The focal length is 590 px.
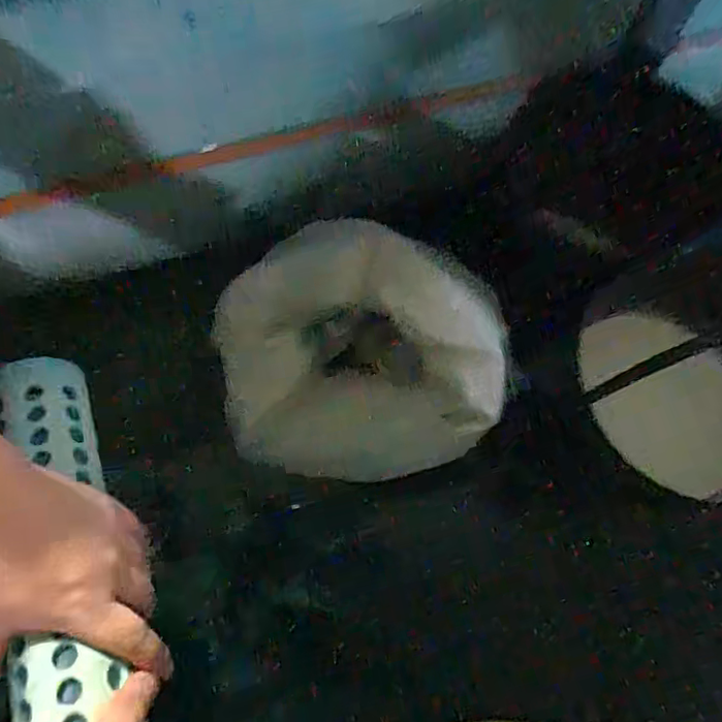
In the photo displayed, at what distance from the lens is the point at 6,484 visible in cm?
33.3

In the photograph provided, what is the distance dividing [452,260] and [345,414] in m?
0.240

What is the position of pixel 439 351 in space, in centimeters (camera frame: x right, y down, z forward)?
(9.4, -1.2, 70.1)

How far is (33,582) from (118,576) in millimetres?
53

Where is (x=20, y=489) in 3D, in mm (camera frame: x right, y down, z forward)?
(-196, 73, 338)

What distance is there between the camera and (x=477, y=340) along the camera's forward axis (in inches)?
26.83

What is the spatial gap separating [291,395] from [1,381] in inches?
14.23

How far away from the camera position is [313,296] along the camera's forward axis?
0.686m

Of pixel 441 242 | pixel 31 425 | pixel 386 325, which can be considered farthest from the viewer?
pixel 386 325

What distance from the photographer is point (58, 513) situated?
354 millimetres

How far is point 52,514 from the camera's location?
35.1 centimetres

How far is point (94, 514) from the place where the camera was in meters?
0.374

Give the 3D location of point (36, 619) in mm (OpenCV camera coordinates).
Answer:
(-190, 151, 346)

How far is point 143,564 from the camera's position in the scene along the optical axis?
0.405 meters

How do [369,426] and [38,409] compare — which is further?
[369,426]

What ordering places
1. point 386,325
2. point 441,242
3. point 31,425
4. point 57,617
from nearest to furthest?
point 57,617
point 31,425
point 441,242
point 386,325

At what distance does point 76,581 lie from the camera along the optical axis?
13.73 inches

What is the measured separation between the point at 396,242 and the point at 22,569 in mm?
451

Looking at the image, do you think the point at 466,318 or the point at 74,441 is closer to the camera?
the point at 74,441

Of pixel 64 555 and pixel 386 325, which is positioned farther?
pixel 386 325

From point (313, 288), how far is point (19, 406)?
0.335 m

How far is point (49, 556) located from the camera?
1.126 ft

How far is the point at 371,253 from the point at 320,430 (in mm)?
242
